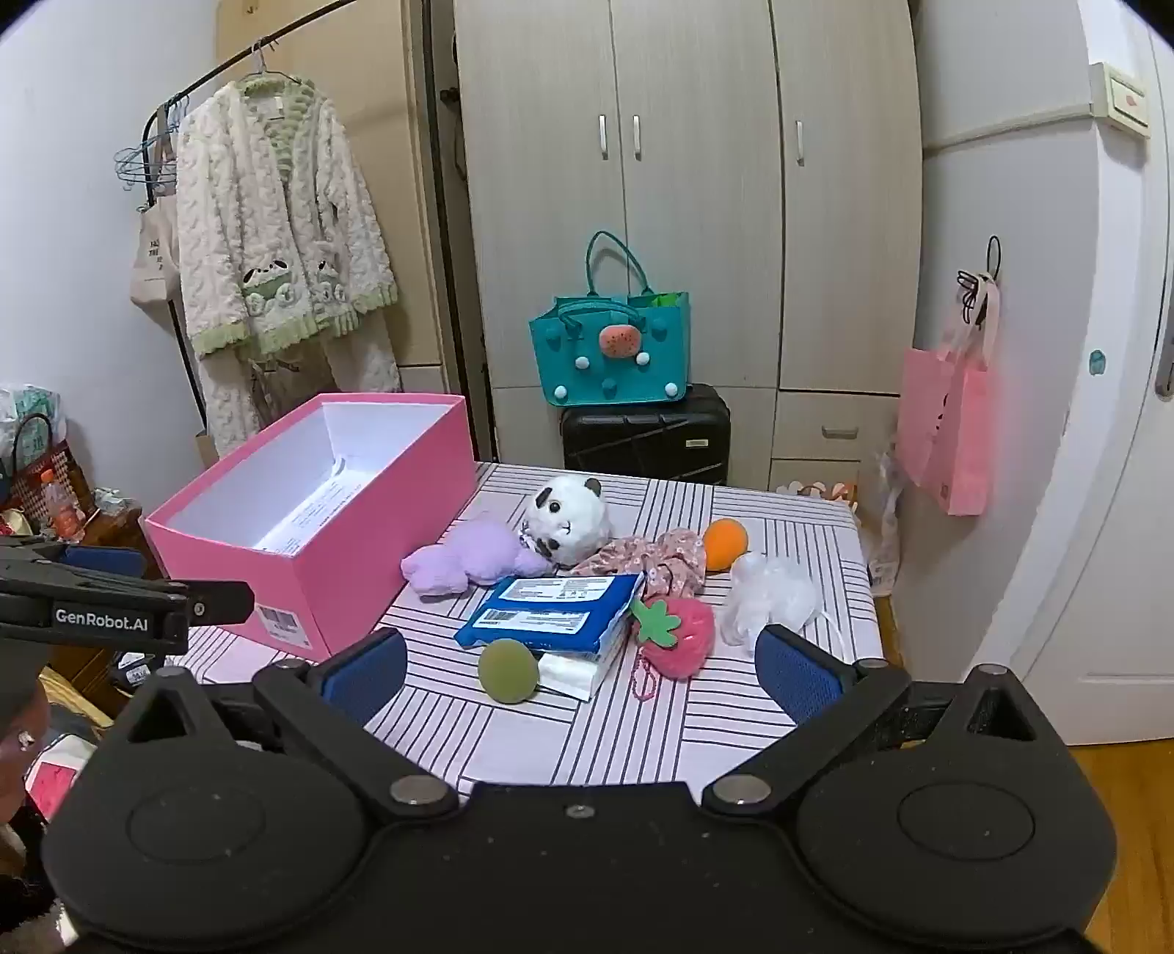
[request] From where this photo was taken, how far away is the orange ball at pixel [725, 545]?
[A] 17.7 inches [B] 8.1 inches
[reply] [A] 17.7 inches
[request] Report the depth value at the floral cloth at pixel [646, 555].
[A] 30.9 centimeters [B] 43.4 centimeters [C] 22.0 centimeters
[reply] [B] 43.4 centimeters
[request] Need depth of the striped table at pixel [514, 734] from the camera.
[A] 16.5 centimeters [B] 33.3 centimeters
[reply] [B] 33.3 centimeters
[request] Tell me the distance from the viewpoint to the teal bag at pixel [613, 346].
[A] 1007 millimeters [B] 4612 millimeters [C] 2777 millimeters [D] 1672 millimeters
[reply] [A] 1007 millimeters
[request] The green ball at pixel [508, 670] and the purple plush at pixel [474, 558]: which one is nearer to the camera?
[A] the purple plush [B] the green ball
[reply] [B] the green ball
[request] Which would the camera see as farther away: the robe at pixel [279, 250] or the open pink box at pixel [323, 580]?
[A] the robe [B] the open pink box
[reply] [A] the robe
